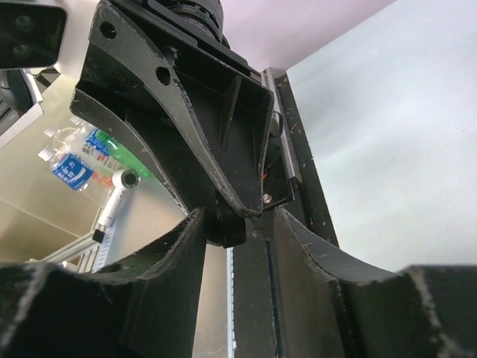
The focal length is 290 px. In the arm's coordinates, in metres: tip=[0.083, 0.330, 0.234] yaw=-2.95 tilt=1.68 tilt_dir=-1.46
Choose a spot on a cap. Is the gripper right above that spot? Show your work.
Cap: at (227, 224)
Going straight down, the gripper lands at: (239, 213)
Offset right in the picture ≈ -0.008 m
Offset up in the picture ≈ -0.003 m
Picture right, in the arm's axes = (cos(yaw), sin(yaw)) = (cos(-2.95), sin(-2.95)) = (-0.982, -0.190)
Picture up, in the arm's axes = (-sin(yaw), cos(yaw)) = (0.190, -0.982)
Move = offset right × picture right + offset up × picture up = -0.008 × (-0.982, -0.190) + (-0.003) × (0.190, -0.982) = (0.007, 0.004) m
New position = tip + move = (0.083, 0.330) + (0.007, 0.004) = (0.090, 0.334) m
Length of the move = √(0.007² + 0.004²) = 0.008 m
Lined up (within 0.02 m)? 0.008 < 0.02, so yes
